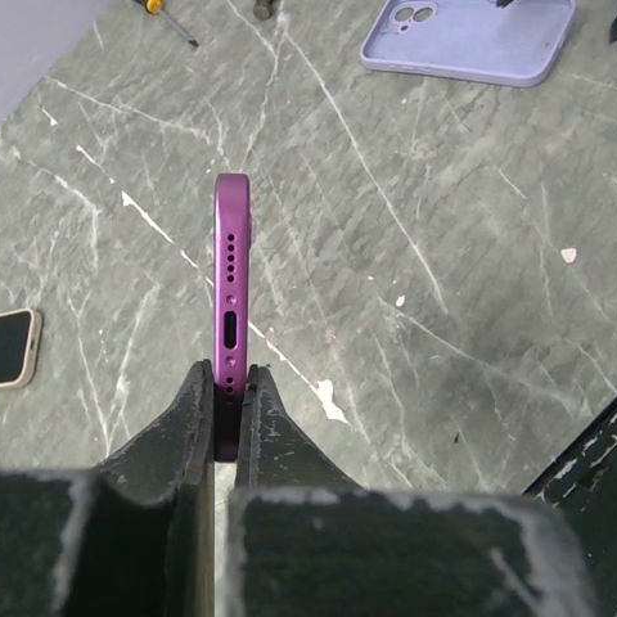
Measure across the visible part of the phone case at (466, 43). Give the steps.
Real size ≈ 15.6 cm
Endpoints: (363, 43), (562, 43)
Size in the image = 562 - 363 = 199 px
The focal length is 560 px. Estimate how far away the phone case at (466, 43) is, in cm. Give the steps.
Distance = focal length * real size / size in the image = 560 * 15.6 / 199 = 43.9 cm
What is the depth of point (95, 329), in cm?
49.6
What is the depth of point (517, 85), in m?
0.397
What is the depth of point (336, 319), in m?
0.395
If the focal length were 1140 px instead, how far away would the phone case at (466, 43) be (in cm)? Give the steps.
Distance = focal length * real size / size in the image = 1140 * 15.6 / 199 = 89.4 cm
